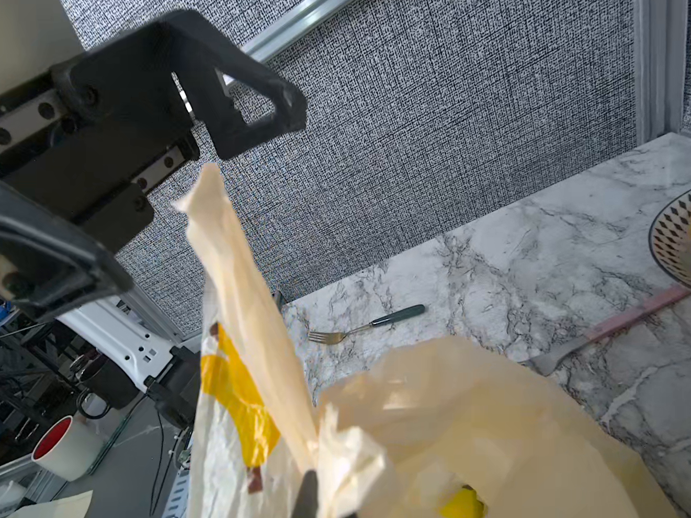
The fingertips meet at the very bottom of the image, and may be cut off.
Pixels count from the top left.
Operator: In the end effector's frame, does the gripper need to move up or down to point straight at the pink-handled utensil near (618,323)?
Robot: Go down.
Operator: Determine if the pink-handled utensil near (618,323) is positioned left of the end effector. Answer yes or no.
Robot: No.
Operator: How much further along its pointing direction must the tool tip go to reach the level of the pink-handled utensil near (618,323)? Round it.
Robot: It's 26 cm.
